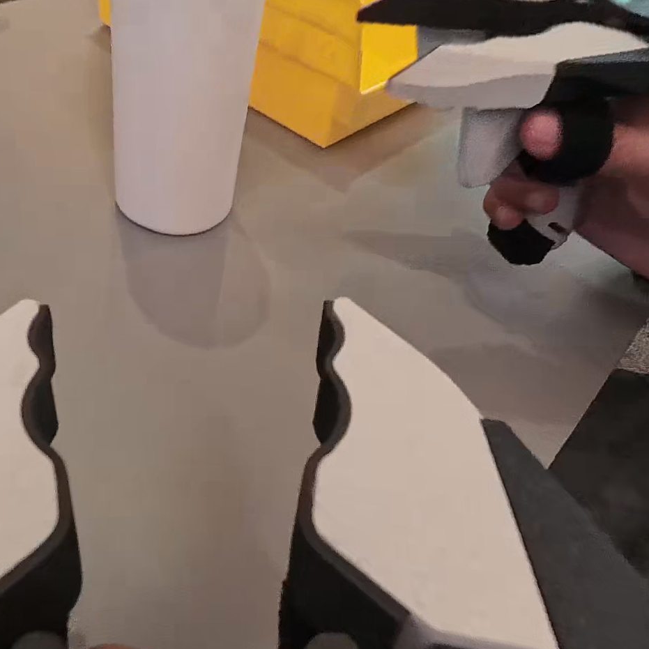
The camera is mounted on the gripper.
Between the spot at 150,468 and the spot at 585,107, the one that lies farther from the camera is the spot at 585,107.
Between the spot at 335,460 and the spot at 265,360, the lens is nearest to the spot at 335,460.
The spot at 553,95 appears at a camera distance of 0.238m.
